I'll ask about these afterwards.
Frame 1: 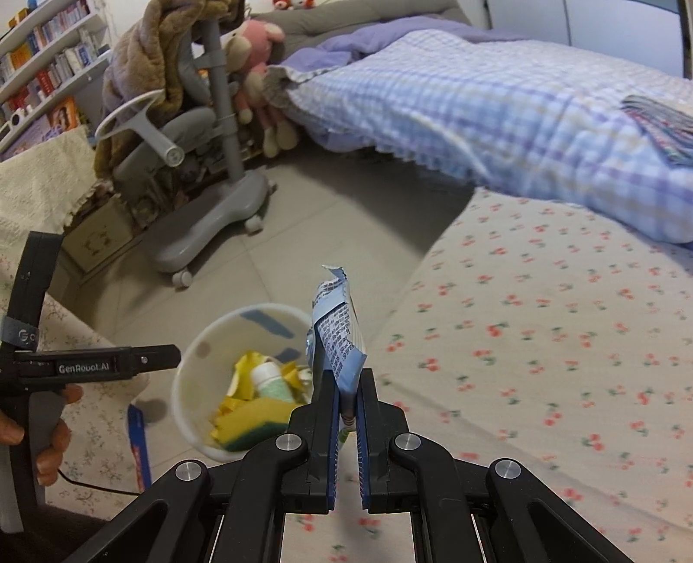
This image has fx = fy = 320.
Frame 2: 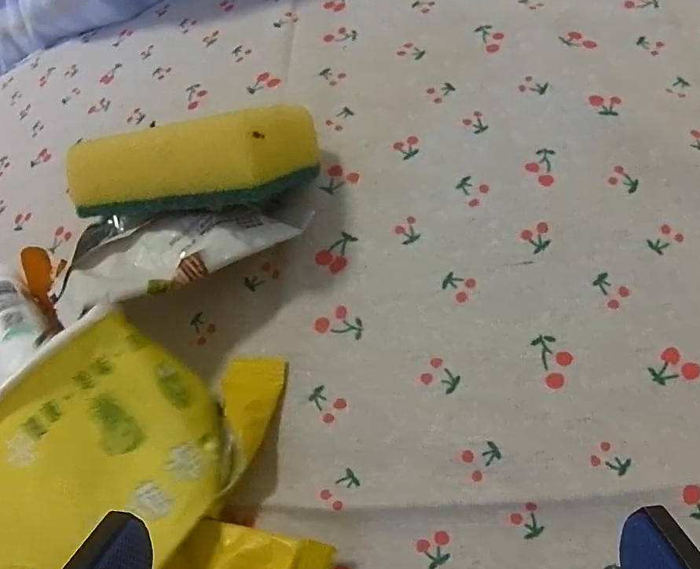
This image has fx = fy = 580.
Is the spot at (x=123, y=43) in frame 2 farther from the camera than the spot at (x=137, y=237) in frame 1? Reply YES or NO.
NO
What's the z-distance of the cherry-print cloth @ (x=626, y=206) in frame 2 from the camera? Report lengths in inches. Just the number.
7.9
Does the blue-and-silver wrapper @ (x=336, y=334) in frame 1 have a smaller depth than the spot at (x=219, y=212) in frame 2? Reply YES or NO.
YES
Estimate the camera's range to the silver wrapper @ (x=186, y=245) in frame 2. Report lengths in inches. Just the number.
7.8
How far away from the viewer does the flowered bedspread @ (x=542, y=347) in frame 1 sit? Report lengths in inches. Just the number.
9.0
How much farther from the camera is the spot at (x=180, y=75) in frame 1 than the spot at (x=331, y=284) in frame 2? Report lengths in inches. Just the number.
19.7
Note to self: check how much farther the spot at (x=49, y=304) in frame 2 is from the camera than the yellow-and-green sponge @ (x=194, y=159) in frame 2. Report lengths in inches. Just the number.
1.6
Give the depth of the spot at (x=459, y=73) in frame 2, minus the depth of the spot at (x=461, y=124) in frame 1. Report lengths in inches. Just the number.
-10.3
